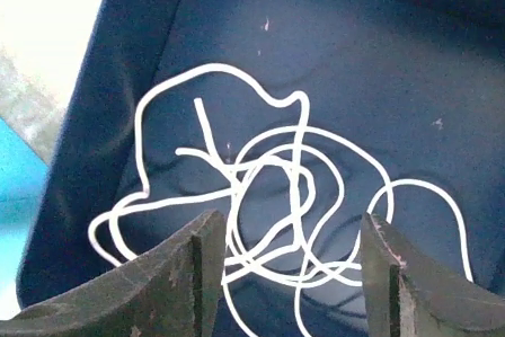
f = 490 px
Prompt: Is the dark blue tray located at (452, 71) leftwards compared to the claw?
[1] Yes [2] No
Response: [2] No

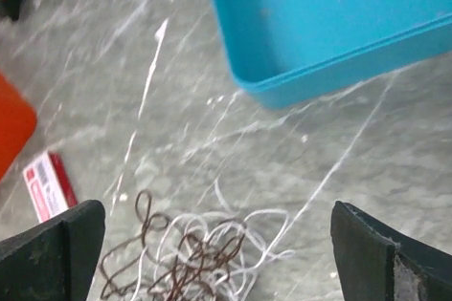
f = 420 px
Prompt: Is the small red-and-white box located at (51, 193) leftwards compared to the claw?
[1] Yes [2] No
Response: [1] Yes

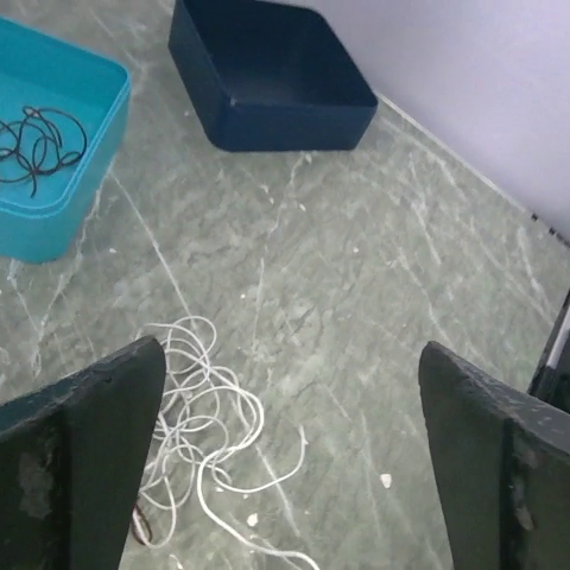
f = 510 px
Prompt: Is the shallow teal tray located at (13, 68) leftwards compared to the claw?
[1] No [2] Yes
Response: [2] Yes

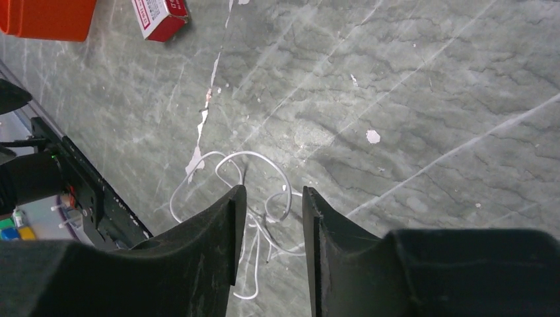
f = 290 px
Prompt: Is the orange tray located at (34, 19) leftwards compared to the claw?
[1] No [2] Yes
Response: [2] Yes

